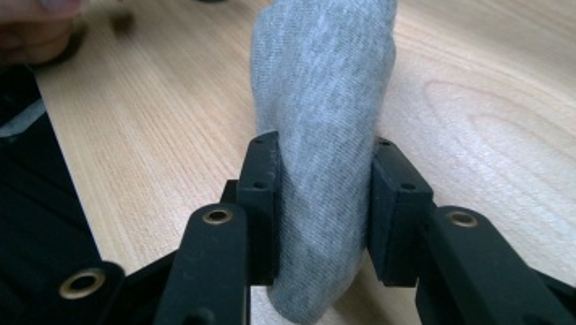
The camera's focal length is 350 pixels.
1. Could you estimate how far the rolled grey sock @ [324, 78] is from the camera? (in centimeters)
8
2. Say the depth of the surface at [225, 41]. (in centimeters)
18
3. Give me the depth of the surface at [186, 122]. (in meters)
0.16
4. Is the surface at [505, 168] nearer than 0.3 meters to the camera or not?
Yes
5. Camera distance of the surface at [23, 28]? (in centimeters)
17
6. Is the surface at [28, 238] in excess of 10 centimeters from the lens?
Yes
